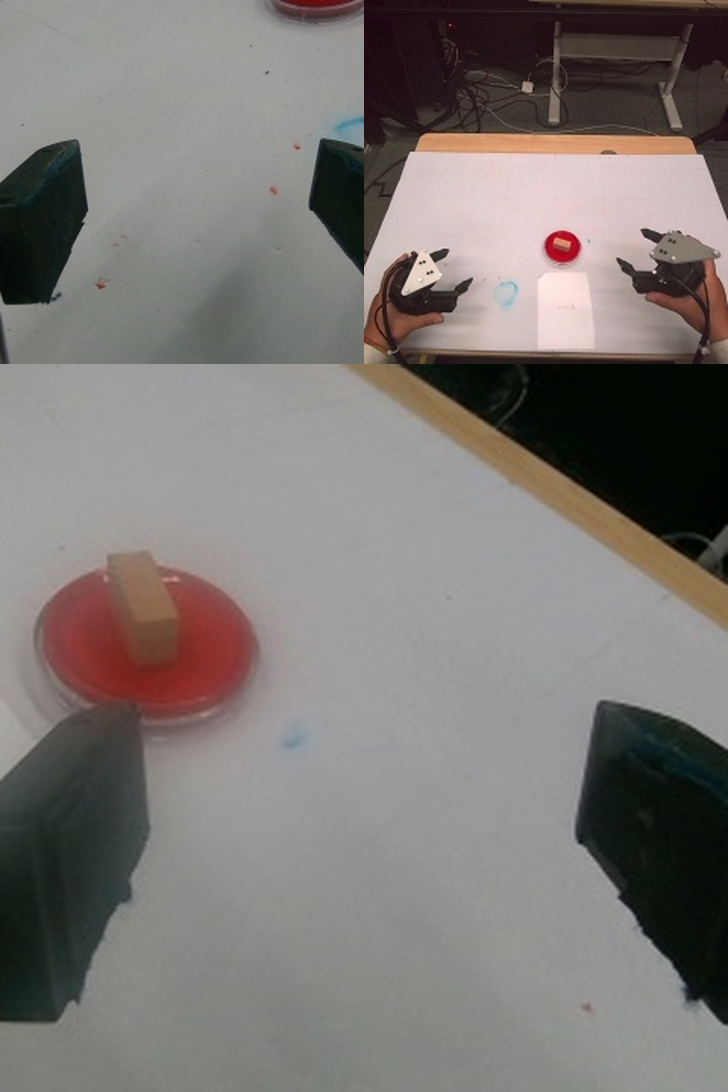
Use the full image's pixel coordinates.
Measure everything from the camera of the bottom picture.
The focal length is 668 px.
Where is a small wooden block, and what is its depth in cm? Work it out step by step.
Pixel: (145, 607)
Edges: (127, 556), (163, 666)
Size in the image = sqrt((163 - 127)^2 + (666 - 556)^2) = 116 px
True size: about 4.0 cm
Distance from the camera = focal length * true size / size in the image = 668 * 4.0 / 116 = 23.0 cm
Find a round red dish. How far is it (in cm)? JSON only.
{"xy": [209, 656], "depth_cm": 24.4}
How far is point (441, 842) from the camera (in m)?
0.234
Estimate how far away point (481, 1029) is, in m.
0.195
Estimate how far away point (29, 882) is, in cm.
6.5
